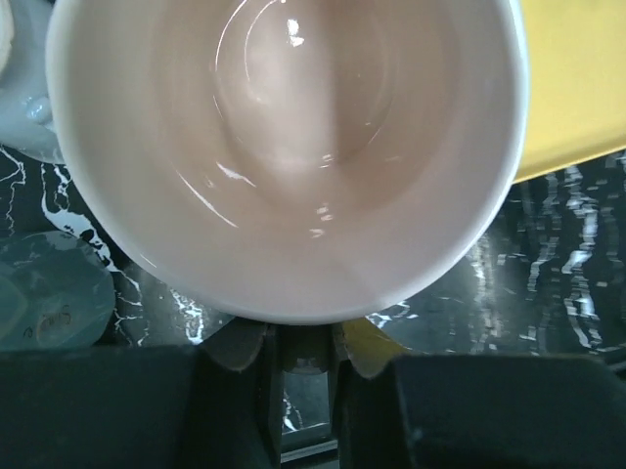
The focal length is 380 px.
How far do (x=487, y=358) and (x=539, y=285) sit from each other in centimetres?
29.2

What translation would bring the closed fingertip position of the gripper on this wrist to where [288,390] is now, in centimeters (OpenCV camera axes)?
(-1.7, 8.8, 11.8)

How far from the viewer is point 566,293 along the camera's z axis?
28.5 cm

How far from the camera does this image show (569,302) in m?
0.286

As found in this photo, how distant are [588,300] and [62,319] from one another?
1.149 feet

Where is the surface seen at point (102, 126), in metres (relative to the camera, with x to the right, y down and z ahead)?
(-0.044, -0.023, 0.079)

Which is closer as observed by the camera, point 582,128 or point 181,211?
point 181,211

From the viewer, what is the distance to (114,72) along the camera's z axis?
8.0 cm

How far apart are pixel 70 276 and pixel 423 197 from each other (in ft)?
0.656

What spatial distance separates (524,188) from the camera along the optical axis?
0.896 ft

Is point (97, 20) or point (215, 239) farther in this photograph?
point (215, 239)

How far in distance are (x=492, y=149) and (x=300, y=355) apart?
0.075 meters

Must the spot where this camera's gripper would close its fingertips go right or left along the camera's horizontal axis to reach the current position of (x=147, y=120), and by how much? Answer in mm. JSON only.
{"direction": "left", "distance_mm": 39}

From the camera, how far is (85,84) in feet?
0.239

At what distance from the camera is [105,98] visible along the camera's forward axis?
79mm

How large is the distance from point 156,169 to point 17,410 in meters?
0.071

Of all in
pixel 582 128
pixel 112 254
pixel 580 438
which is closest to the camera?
pixel 580 438

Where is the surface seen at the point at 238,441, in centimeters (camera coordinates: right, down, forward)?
(-1.2, 3.3, 6.1)

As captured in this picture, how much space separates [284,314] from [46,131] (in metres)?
0.171

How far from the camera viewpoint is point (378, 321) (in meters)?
0.269

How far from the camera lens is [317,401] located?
10.64 inches

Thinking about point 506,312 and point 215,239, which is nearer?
point 215,239

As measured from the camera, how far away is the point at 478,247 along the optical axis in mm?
273

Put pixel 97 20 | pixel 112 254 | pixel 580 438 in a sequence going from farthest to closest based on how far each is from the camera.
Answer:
pixel 112 254
pixel 97 20
pixel 580 438

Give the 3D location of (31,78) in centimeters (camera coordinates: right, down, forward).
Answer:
(-12.1, -6.8, 16.1)

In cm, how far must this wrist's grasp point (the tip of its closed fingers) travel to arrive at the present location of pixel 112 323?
16.8

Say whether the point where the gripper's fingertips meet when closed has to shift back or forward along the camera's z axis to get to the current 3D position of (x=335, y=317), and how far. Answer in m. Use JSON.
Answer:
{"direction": "back", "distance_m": 0.061}
